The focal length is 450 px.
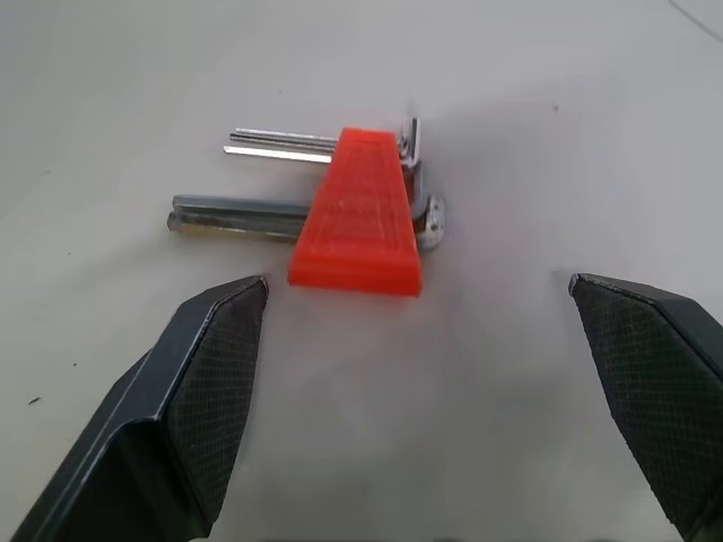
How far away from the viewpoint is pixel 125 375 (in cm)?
6.3

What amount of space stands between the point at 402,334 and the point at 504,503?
0.128 ft

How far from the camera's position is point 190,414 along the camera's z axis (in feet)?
0.20

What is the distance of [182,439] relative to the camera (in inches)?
2.36

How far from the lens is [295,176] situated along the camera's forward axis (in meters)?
0.12

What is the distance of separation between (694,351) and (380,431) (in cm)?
5.6

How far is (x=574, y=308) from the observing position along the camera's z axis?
0.11 metres

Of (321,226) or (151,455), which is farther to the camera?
(321,226)

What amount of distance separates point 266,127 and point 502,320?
3.26 inches

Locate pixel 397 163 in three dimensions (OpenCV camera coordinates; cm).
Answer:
(1.0, -2.6, 10.9)

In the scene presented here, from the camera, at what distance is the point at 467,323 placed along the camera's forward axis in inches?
4.11

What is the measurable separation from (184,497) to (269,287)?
0.171ft

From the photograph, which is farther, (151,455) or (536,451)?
(536,451)

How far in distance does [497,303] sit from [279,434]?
0.06 meters

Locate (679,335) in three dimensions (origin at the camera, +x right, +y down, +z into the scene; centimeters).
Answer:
(4.9, 1.0, 6.7)

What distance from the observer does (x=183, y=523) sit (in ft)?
0.21

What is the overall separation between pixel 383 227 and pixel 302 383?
38 mm

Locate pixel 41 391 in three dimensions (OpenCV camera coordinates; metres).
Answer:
(-0.065, 0.025, 0.091)

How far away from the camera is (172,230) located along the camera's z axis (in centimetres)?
11.1

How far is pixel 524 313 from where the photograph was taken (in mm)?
106

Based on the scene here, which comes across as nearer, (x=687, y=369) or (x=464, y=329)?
(x=687, y=369)
